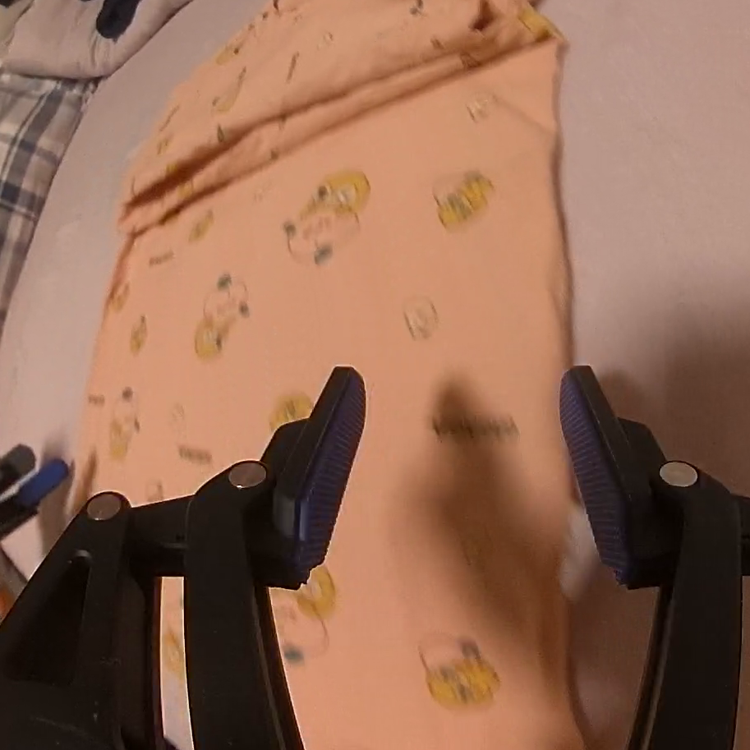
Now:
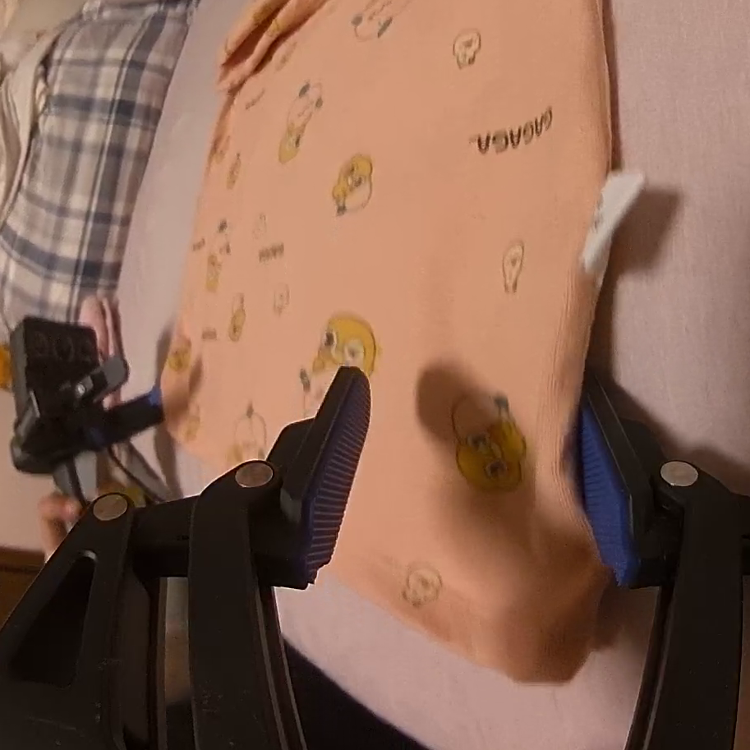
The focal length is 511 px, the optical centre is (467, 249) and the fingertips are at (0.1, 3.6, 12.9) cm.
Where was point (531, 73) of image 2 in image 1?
[493, 375]
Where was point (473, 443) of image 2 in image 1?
[442, 674]
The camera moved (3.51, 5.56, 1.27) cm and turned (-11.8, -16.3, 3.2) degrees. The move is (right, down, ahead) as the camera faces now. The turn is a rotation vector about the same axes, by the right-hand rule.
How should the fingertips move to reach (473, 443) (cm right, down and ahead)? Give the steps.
Match in image 1: (442, 674)
Lens distortion: significant, but it mostly cancels in the depth
With the camera's turn undone = (442, 674) rotated by (11.8, 16.3, -3.2) degrees = (603, 526)
Disparity in x = 603 − 473 = 130 px
Pixels from centre = 603 − 467 = 136 px
Depth = (focal length × move right − pixels from centre × move ahead) ÷ disparity = (511 × 3.51 − 136 × 1.27) ÷ 130 = (1793.61 − 172.72) ÷ 130 = 1620.89 ÷ 130 = 12.5 cm
Right of the camera ≈ 0.2 cm
Down from the camera ≈ 5.0 cm
From the fingertips = (right, down, depth) − fingertips = (0.2, 5.0, 12.5) − (0.1, 3.6, 12.9) = (0.1, 1.4, -0.4) cm
Between the fingers? maybe
